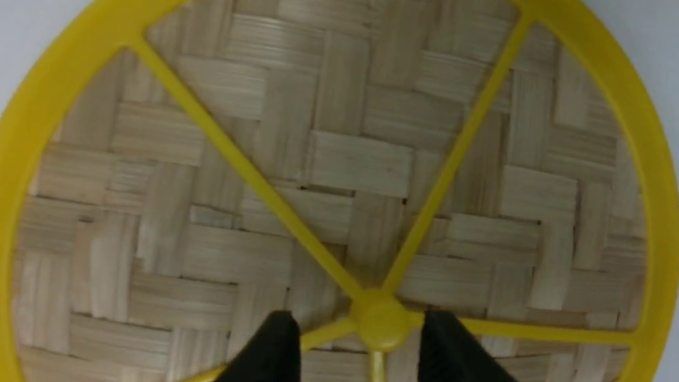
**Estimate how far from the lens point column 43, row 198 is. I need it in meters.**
0.167 m.

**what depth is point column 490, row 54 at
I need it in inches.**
7.3 in.

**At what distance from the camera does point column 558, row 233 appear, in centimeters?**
18.6 cm.

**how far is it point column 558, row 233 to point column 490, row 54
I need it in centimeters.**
5.9 cm.

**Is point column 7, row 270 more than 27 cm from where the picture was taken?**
No.

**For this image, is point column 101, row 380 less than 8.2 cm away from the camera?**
No.

